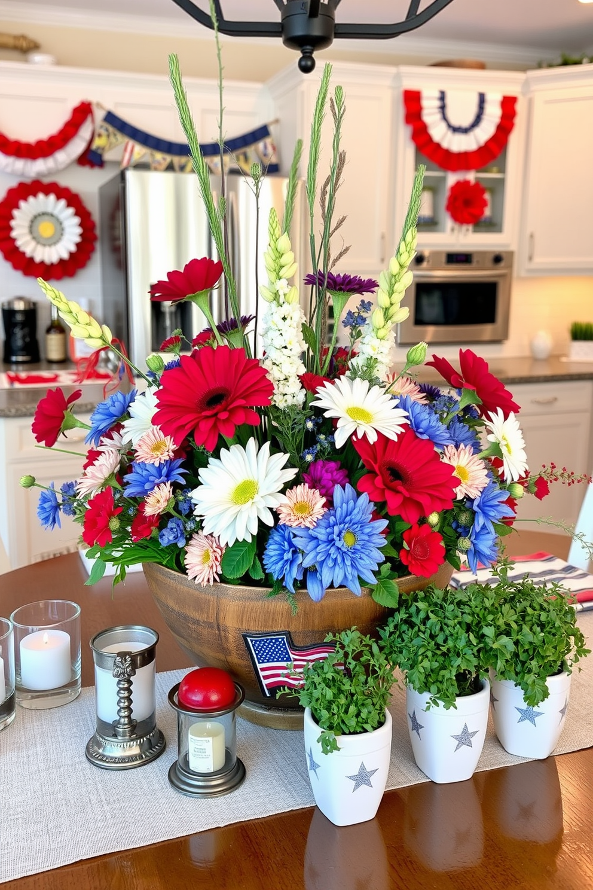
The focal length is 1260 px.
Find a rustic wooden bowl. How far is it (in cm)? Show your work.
Position in the image: (260, 613)
Edge pixels: (170, 629), (447, 581)
Apparent span = sqrt((447 - 170)**2 + (629 - 581)**2) = 281 px
True span ~ 25.0 cm
Depth = focal length * true span / apparent span = 1260 * 25.0 / 281 = 112.1 cm
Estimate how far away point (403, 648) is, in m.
1.09
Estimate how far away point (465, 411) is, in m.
1.22
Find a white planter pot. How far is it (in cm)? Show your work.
Position in the image: (348, 771)
Edge pixels: (346, 824), (350, 735)
Apparent span = sqrt((350 - 346)**2 + (824 - 735)**2) = 89 px
True span ~ 7.4 cm
Depth = focal length * true span / apparent span = 1260 * 7.4 / 89 = 104.8 cm
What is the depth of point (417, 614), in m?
1.10
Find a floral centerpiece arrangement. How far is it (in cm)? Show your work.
Position in the image: (289, 422)
Edge pixels: (45, 399), (542, 471)
Apparent span = sqrt((542 - 45)**2 + (471 - 399)**2) = 502 px
True span ~ 43.9 cm
Depth = focal length * true span / apparent span = 1260 * 43.9 / 502 = 110.2 cm
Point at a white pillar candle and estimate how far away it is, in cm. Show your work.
Position in the image: (137, 687)
Edge pixels: (116, 719), (130, 643)
Apparent span = sqrt((130 - 116)**2 + (719 - 643)**2) = 77 px
True span ~ 7.1 cm
Depth = focal length * true span / apparent span = 1260 * 7.1 / 77 = 116.2 cm
